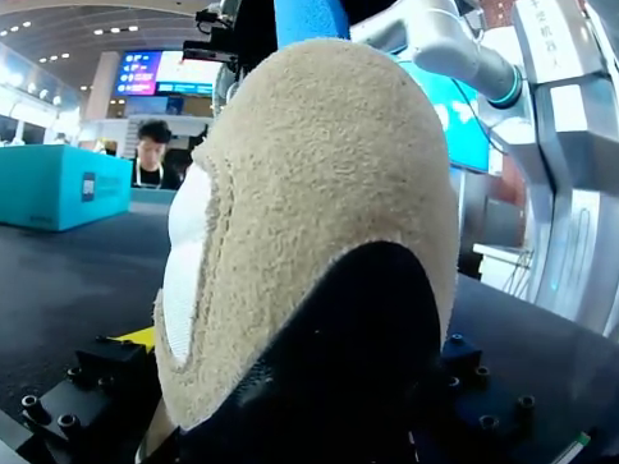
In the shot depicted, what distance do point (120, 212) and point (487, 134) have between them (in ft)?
3.18

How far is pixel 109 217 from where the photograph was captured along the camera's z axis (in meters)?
0.48

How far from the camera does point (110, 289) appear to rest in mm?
176

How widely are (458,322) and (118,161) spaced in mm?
698

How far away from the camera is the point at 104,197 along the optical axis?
45.2 centimetres

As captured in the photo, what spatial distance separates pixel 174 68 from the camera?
176.54 inches

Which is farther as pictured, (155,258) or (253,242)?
(155,258)

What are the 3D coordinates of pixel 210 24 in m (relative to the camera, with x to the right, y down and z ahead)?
(-0.083, -0.184, 0.176)

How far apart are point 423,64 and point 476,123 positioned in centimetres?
165.1

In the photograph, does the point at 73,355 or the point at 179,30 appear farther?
the point at 179,30

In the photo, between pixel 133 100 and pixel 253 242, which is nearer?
pixel 253 242

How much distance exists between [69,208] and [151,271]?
0.829 feet

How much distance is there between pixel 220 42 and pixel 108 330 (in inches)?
8.32

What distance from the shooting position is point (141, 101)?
14.354 ft

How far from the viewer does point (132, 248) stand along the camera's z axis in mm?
299

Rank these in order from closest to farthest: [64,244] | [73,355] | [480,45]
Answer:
1. [73,355]
2. [64,244]
3. [480,45]

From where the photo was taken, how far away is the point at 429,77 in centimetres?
149.3

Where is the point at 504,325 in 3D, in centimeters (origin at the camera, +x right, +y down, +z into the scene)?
(19.3, 9.2, 20.3)

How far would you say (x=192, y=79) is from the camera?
15.425ft

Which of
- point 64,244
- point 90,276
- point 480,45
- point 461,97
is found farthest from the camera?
point 461,97

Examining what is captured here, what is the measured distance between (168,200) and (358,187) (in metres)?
1.10

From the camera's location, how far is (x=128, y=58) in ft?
13.55

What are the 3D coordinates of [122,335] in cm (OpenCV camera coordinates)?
(-11.0, 6.4, 12.5)
